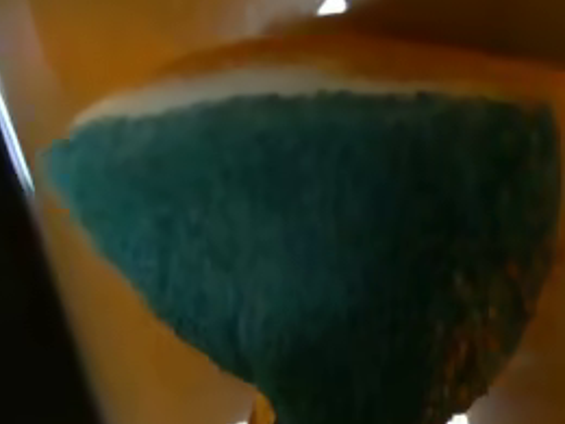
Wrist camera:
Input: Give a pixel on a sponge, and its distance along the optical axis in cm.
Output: (329, 246), 7 centimeters
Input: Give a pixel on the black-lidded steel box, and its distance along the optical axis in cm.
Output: I can't see the black-lidded steel box here.
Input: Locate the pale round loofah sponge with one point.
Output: I can't see the pale round loofah sponge here.
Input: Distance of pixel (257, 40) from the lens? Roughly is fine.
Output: 13 centimeters
